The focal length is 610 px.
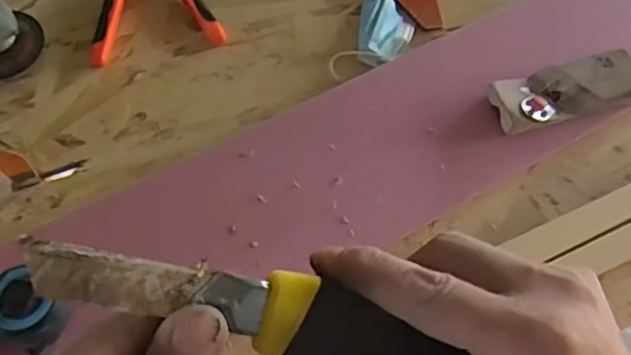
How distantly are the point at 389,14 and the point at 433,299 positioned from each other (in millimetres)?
510

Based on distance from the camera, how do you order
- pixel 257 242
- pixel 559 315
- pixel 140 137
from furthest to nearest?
pixel 140 137
pixel 257 242
pixel 559 315

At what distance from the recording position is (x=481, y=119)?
0.602m

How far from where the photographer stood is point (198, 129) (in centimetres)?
61.3

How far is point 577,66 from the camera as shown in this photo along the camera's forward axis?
605 mm

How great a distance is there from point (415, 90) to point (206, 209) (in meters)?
0.242

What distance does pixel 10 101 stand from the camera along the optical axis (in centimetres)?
63.0

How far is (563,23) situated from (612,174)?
188 millimetres

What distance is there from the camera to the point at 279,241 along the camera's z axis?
0.548 m

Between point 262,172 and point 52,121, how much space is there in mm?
221

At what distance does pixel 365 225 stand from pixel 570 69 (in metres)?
0.266

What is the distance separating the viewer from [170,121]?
2.027 feet

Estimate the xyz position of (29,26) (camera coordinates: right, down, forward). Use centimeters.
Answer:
(-29.7, -15.8, 64.7)

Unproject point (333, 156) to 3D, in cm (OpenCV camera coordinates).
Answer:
(1.8, -2.0, 58.4)

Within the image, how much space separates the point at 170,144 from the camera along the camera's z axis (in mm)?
605

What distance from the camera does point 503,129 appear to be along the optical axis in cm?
59.3

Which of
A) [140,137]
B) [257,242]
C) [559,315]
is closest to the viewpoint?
[559,315]

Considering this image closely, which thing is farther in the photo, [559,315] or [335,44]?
[335,44]

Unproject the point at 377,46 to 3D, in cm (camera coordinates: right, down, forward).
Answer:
(6.5, -13.7, 62.9)

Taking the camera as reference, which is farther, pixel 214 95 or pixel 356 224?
pixel 214 95

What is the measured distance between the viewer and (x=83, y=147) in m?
0.604

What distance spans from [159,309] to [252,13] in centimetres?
52.6

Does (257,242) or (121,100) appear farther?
(121,100)
